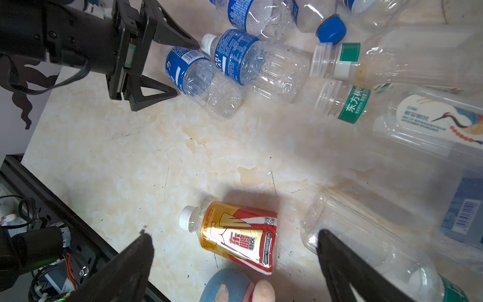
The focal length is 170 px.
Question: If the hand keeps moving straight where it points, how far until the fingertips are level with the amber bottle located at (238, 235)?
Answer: Approx. 68 millimetres

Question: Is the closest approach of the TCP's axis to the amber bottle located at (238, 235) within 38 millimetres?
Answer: No

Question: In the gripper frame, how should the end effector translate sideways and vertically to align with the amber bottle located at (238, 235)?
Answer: Right 6 millimetres, down 89 millimetres

